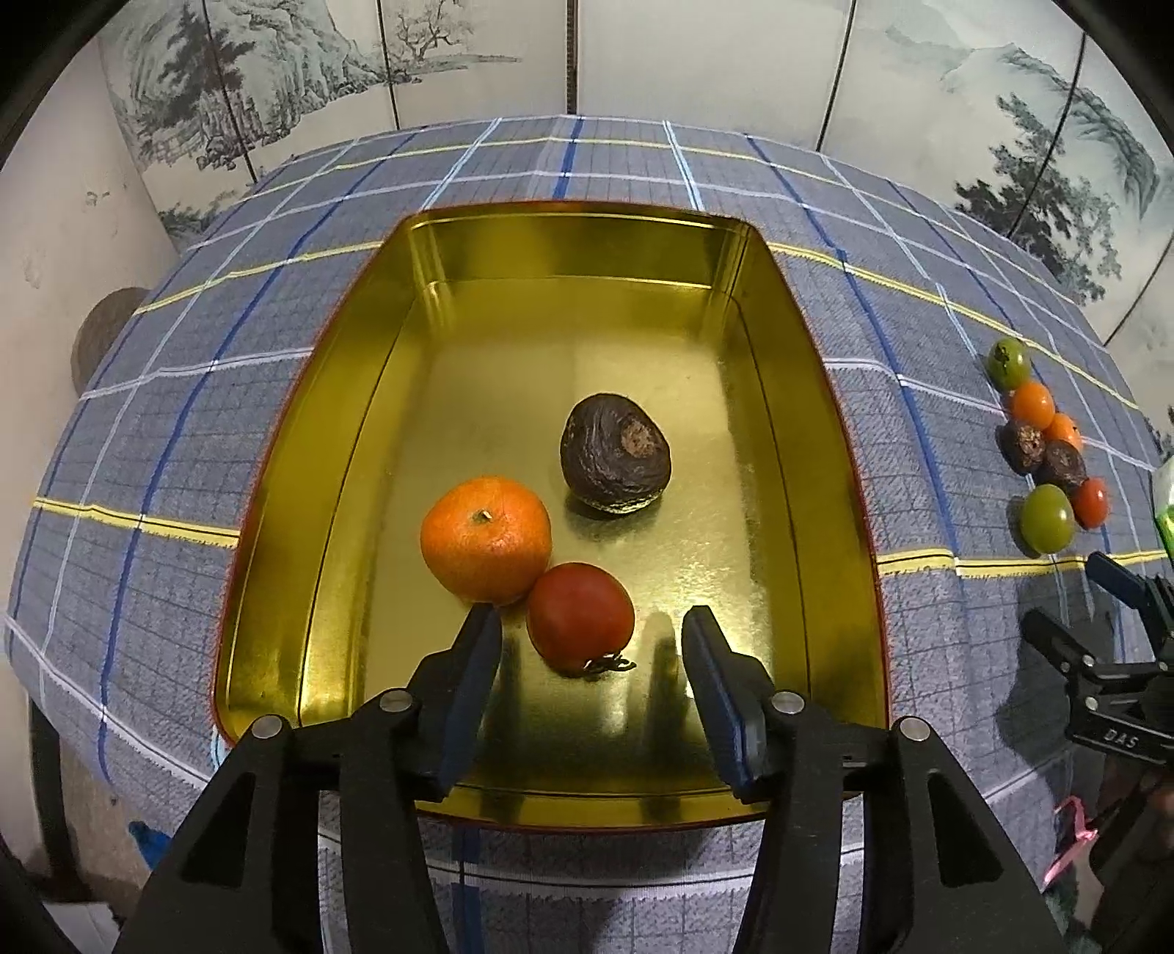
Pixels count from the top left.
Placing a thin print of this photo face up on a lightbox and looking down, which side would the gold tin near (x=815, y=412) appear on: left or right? right
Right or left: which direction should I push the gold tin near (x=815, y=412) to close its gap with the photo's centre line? left
